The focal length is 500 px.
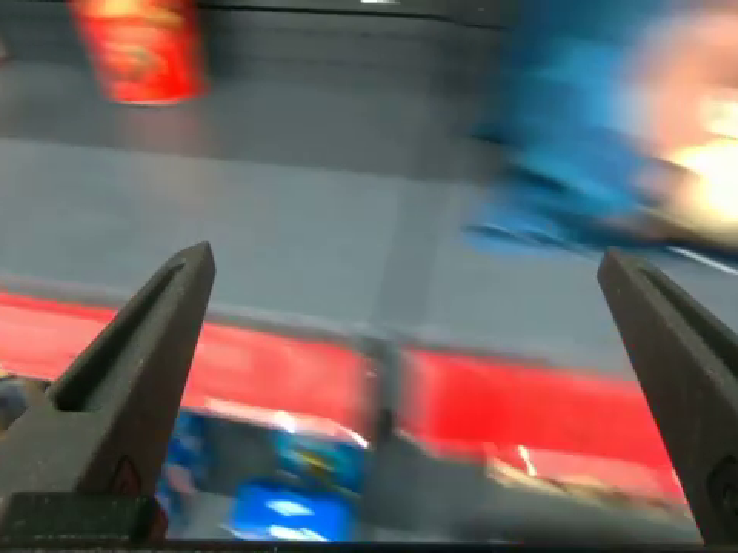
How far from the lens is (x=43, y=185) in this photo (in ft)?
1.018

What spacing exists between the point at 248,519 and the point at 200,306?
384 mm

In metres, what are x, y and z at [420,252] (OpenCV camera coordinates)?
(0.026, -0.012, 0.251)

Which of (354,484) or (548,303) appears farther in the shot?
(354,484)

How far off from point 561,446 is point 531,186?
0.393ft

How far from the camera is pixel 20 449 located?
0.223 ft

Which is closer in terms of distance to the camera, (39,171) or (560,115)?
(560,115)

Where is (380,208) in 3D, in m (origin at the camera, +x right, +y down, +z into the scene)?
(0.007, -0.039, 0.285)

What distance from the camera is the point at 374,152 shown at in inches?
13.46

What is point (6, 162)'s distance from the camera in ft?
1.092

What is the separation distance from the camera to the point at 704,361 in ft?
0.277

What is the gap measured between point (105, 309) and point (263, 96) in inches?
10.18

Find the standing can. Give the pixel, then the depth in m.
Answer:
[137,45], 0.376 m

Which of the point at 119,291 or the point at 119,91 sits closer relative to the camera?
the point at 119,291

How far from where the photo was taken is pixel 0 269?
0.247m

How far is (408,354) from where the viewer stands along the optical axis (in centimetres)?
20.6

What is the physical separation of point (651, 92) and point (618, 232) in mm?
61

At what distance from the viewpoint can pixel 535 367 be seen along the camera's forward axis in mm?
198
